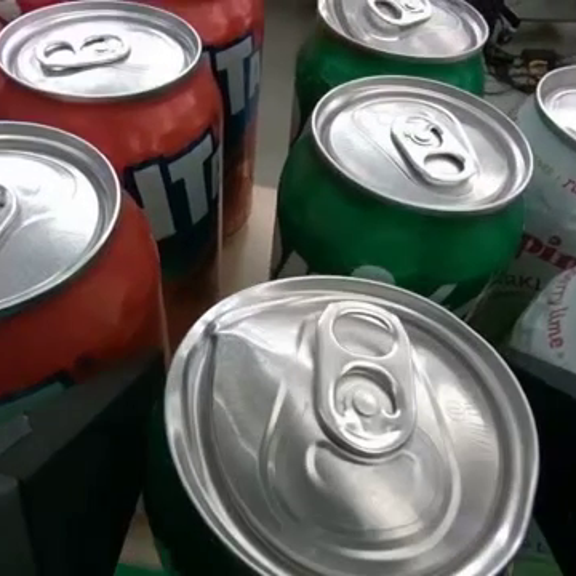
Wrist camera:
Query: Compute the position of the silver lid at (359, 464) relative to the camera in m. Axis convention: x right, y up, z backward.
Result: (0.009, -0.024, -0.068)
